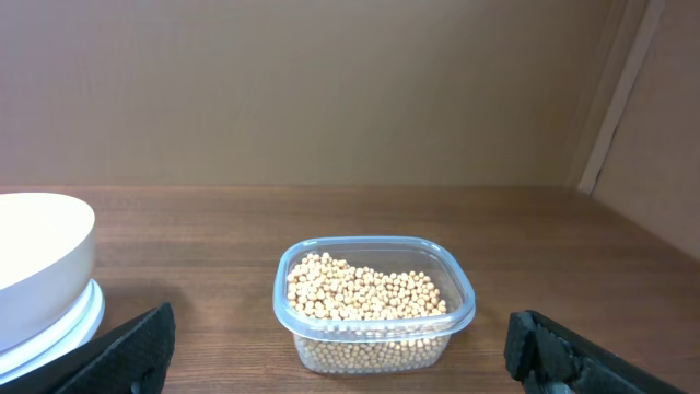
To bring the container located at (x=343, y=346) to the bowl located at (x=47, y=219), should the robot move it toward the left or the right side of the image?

Left.

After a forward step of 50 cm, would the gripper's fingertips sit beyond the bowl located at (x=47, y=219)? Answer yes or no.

Yes.

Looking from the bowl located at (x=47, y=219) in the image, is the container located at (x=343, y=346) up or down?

Down.

